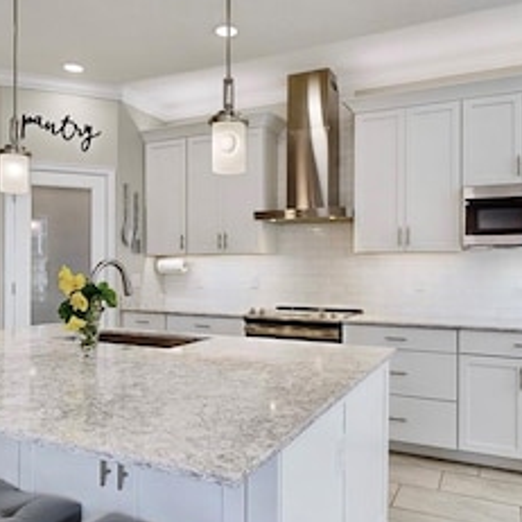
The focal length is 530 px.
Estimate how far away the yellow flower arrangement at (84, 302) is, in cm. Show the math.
Edges: (87, 274), (87, 348)
True size: about 31.4 cm
Size in the image = 348 - 274 = 74 px
Distance from the camera = focal length * true size / size in the image = 530 * 31.4 / 74 = 224.9 cm
